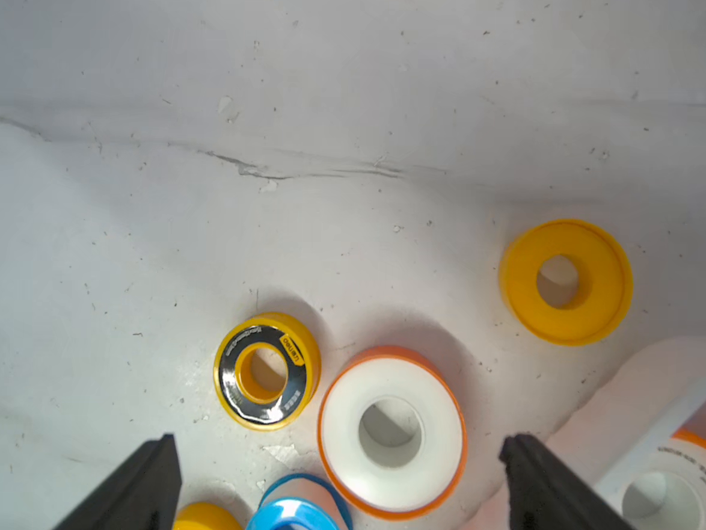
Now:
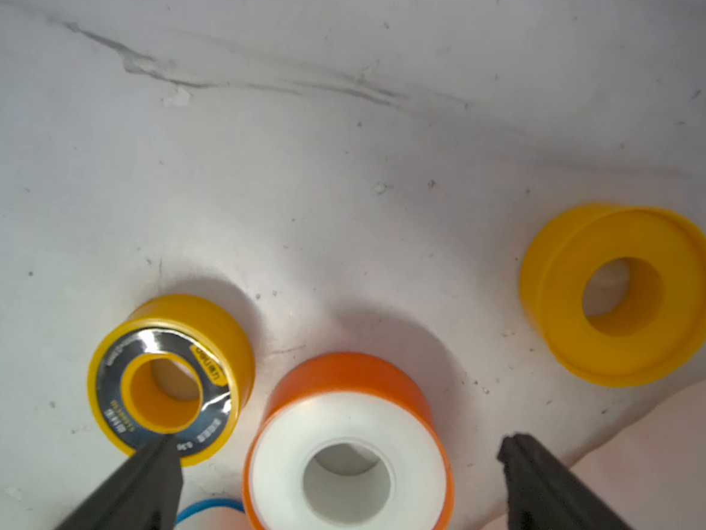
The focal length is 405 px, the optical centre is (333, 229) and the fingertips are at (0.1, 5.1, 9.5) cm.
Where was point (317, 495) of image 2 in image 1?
[371, 449]
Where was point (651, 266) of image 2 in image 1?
[578, 258]
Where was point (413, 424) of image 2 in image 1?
[434, 384]
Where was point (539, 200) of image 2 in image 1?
[502, 227]
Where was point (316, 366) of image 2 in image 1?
[363, 353]
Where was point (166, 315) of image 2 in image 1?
[263, 319]
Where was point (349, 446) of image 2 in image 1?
[389, 408]
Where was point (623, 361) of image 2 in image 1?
[576, 328]
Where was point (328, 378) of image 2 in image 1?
[371, 354]
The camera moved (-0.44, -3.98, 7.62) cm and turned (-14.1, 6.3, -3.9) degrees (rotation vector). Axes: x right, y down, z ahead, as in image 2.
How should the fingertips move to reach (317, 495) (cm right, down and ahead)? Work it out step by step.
Same point in image 1: (371, 449)
Lens distortion: small
With the camera's turn undone = (371, 449) rotated by (14.1, -6.3, 3.9) degrees = (314, 333)
Disparity in y = 333 - 495 = -162 px
Pixels from centre = 333 - 229 = 104 px
Depth = (focal length * move down - pixels from centre * move ahead) / disparity = (405 * (-3.98) - 104 * 7.62) / (-162) = (-1611.9 - 792.48) / (-162) = -2404.38 / (-162) = 14.8 cm
Right of the camera ~ -0.6 cm
Down from the camera ~ 9.1 cm
Offset = (right, down, depth) - fingertips = (-0.6, 9.1, 14.8) - (0.1, 5.1, 9.5) = (-0.7, 4.0, 5.3) cm
Would the fingertips close on that exact spot? no
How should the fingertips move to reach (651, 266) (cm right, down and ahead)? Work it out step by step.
Same point in image 1: (578, 258)
Lens distortion: small
With the camera's turn undone = (578, 258) rotated by (14.1, -6.3, 3.9) degrees = (523, 173)
Disparity in x = 523 - 651 = -128 px
Pixels from centre = 523 - 333 = 190 px
Depth = (focal length * move right - pixels from centre * move ahead) / disparity = (405 * (-0.44) - 190 * 7.62) / (-128) = (-178.2 - 1447.8) / (-128) = -1626 / (-128) = 12.7 cm
Right of the camera = (x - centre x) * depth / focal length = (651 - 333) * 12.7 / 405 = 10.0 cm
Down from the camera = (y - centre y) * depth / focal length = (266 - 229) * 12.7 / 405 = 1.2 cm
Offset = (right, down, depth) - fingertips = (10.0, 1.2, 12.7) - (0.1, 5.1, 9.5) = (9.9, -3.9, 3.2) cm
Would the fingertips close on that exact spot? no
